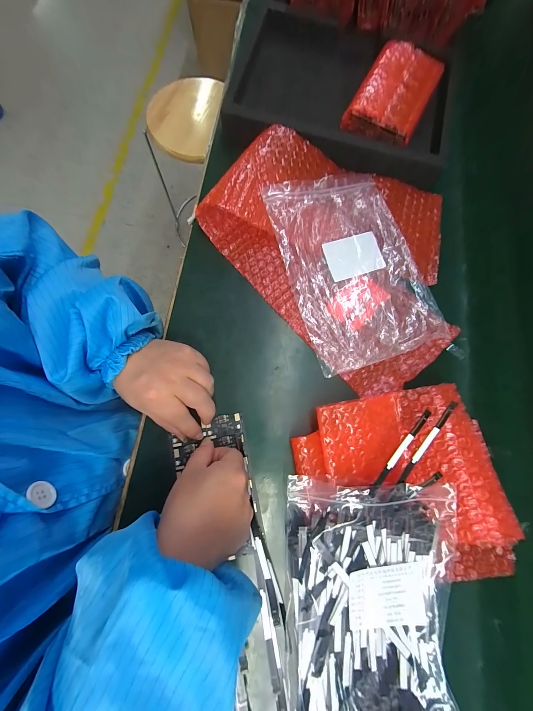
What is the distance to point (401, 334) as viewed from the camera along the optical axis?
29.5 centimetres

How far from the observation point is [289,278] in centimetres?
31.3

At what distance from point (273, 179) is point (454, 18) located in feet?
1.294

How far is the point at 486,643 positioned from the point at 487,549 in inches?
3.04

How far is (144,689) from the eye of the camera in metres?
0.129

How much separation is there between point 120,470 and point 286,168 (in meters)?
0.390

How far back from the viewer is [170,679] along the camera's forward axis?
132 mm

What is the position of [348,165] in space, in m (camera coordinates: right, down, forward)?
(0.111, -0.257, 0.351)

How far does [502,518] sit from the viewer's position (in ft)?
0.745

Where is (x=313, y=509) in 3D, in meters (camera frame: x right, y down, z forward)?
(0.043, 0.140, 0.236)

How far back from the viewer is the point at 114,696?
12.5cm

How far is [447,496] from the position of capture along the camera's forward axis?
9.33 inches

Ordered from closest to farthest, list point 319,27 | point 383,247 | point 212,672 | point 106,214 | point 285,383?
point 212,672
point 285,383
point 383,247
point 319,27
point 106,214

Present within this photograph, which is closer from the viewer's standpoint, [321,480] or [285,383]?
[321,480]

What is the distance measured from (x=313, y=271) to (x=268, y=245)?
65 millimetres

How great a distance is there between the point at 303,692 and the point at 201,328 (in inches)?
13.62

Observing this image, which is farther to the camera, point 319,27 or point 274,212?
point 319,27

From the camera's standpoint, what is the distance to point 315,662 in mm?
222

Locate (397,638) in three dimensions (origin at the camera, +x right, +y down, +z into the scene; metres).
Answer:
(0.117, 0.254, 0.232)

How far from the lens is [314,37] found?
40.2 cm

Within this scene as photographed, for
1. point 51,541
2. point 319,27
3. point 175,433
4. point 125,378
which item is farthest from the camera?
point 319,27

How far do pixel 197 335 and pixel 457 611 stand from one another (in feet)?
1.222

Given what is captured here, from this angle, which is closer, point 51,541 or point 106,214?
point 51,541
